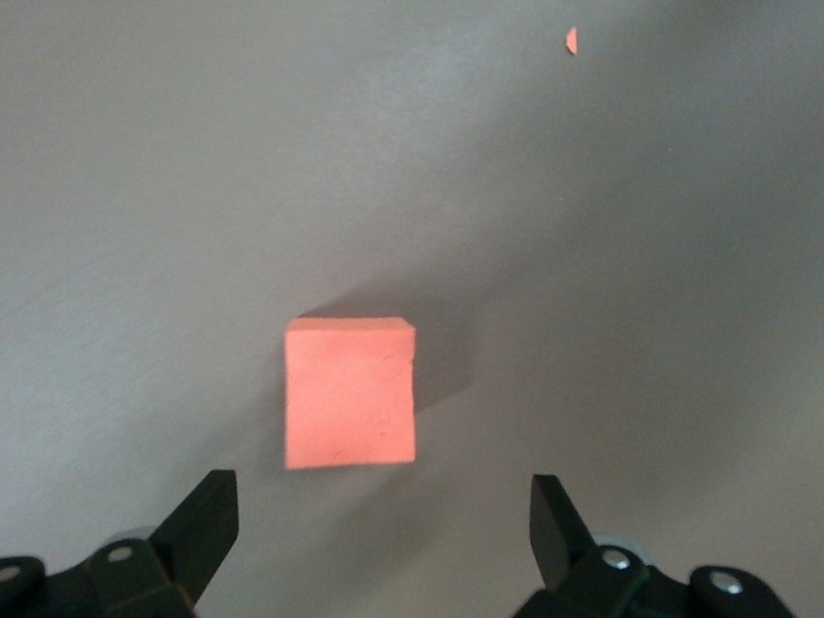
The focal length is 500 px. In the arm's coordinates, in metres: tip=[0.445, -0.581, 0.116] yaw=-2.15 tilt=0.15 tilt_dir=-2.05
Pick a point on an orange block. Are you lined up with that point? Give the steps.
Orange block: pixel (350, 406)
Where the gripper would land: (373, 444)
Gap right in the image ≈ -0.010 m
Gap up in the image ≈ 0.017 m
Image right, in the arm's axes = (cos(yaw), sin(yaw)) = (cos(-2.15), sin(-2.15)) = (-0.547, -0.837)
Image up, in the arm's axes = (-sin(yaw), cos(yaw)) = (0.837, -0.547)
Move = gap right × image right + gap up × image up = -0.010 × (-0.547, -0.837) + 0.017 × (0.837, -0.547) = (0.020, -0.001) m
Goal = tip + move = (0.445, -0.581) + (0.020, -0.001) = (0.465, -0.582) m
Distance to move = √(0.020² + (-0.001)²) = 0.02002 m
Lined up (within 0.02 m)? 0.02002 ≥ 0.02, so no
